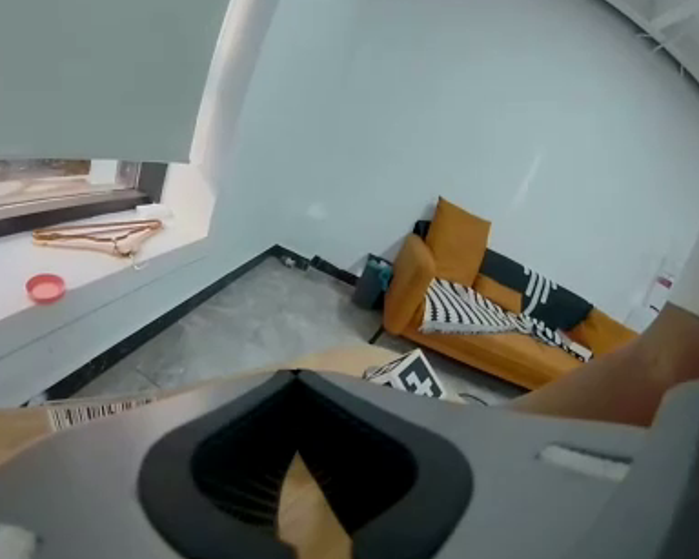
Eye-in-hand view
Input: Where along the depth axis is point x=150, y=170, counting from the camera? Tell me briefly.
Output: It's roughly 31.2 in from the lens.
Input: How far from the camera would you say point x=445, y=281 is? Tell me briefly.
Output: It's roughly 64.6 in from the lens.
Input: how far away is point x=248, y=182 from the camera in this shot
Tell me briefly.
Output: The camera is 39.7 in from point x=248, y=182.
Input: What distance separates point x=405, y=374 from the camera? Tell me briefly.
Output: I'd estimate 11.4 in.
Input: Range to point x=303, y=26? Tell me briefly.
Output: It's roughly 30.3 in from the lens.
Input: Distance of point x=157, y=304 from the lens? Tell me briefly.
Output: Somewhere near 31.0 in.
